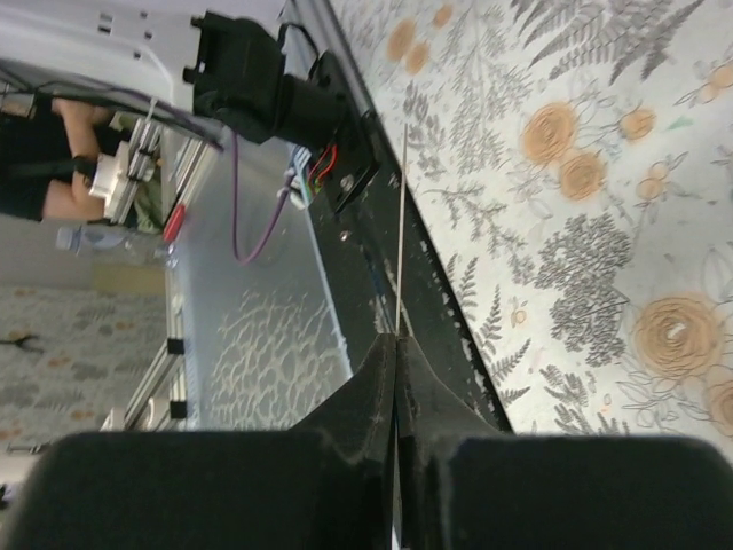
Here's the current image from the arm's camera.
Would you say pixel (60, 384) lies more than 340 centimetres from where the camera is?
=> Nope.
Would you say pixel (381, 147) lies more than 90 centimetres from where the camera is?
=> Nope.
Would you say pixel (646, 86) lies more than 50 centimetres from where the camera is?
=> Nope.
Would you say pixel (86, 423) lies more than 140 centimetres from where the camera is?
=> Yep.
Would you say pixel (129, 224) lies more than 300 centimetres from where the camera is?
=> Nope.
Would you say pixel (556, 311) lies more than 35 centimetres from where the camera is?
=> Nope.
